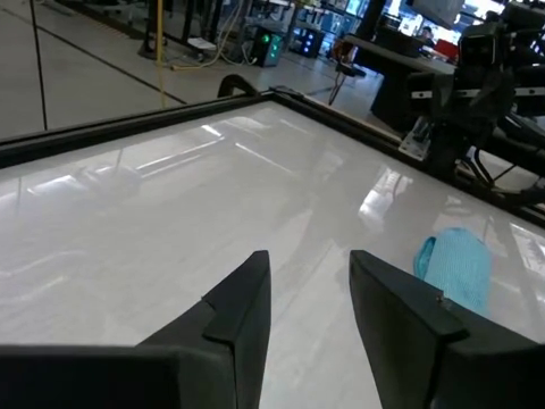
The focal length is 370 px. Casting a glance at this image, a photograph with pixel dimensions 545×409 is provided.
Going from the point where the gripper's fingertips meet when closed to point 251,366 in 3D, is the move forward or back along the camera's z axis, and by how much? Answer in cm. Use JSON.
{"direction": "back", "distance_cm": 3.6}

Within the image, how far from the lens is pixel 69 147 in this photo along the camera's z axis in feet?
1.406

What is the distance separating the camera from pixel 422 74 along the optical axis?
56.6 cm

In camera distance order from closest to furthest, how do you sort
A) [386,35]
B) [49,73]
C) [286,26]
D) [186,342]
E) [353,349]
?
[186,342] < [353,349] < [386,35] < [49,73] < [286,26]

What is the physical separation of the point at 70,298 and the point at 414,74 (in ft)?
1.813

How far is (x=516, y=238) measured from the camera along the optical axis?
62.4 cm

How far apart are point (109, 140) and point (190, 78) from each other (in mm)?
3114

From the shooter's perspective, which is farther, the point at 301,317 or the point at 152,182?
the point at 152,182

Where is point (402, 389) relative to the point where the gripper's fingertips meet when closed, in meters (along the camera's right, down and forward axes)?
(0.015, 0.017, -0.037)

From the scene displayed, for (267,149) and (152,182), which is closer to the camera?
(152,182)

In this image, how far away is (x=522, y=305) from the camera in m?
0.445

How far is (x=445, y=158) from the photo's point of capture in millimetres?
712

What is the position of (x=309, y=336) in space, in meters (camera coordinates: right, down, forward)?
(0.030, 0.109, 0.300)

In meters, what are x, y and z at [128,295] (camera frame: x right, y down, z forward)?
(-0.110, 0.070, 0.281)

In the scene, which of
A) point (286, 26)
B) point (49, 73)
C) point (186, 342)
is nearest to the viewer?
point (186, 342)

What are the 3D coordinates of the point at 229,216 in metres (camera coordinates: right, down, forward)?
(-0.047, 0.013, 0.411)

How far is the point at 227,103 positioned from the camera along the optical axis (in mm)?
701

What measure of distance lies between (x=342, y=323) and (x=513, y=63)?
465 millimetres

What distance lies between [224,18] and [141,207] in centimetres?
419.5

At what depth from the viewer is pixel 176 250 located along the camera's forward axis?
0.338 metres

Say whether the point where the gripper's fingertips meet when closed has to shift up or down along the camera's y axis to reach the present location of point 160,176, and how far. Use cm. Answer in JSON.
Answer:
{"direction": "up", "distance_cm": 5.3}

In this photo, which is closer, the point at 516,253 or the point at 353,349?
the point at 353,349

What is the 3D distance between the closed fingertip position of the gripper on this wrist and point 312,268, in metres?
0.274

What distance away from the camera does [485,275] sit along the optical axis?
377 millimetres

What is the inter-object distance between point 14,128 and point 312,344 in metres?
2.120

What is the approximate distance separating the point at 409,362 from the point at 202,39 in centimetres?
440.1

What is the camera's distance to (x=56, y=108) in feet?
7.086
